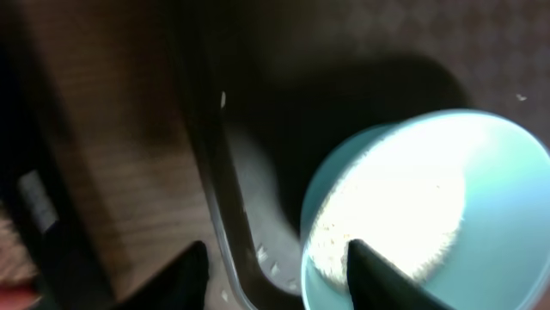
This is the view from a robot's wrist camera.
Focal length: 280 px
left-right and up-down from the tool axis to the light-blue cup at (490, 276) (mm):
right: 111, then down: 47
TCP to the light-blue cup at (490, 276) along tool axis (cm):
3
